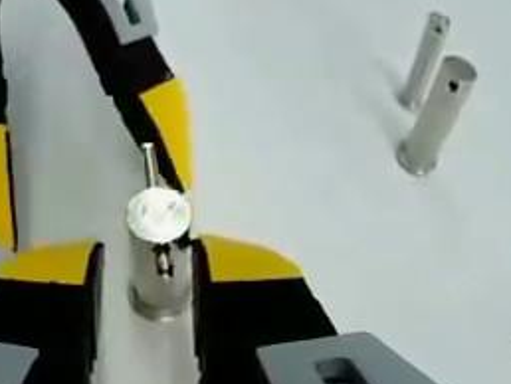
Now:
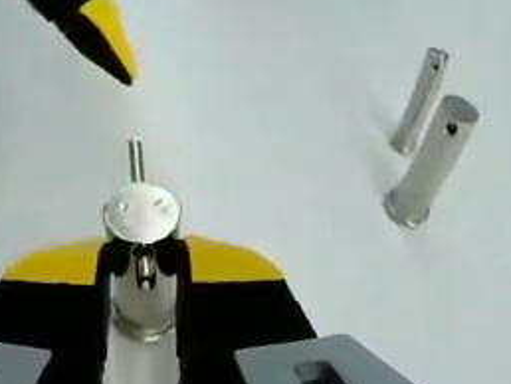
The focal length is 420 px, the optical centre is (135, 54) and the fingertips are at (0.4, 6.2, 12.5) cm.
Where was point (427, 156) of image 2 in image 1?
[432, 111]
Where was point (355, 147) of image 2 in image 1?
[363, 104]
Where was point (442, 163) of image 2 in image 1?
[446, 117]
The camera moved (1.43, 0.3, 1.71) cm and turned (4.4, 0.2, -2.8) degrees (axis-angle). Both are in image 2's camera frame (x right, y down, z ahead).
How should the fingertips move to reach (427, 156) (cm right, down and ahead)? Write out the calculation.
Match in image 1: (432, 111)
Lens distortion: too large to triangulate
Estimated depth ≈ 14.4 cm
Right of the camera ≈ 12.5 cm
Down from the camera ≈ 4.3 cm
From the fingertips = (right, down, depth) - fingertips = (12.5, 4.3, 14.4) - (0.4, 6.2, 12.5) = (12.1, -1.9, 1.9) cm
Between the fingers? no
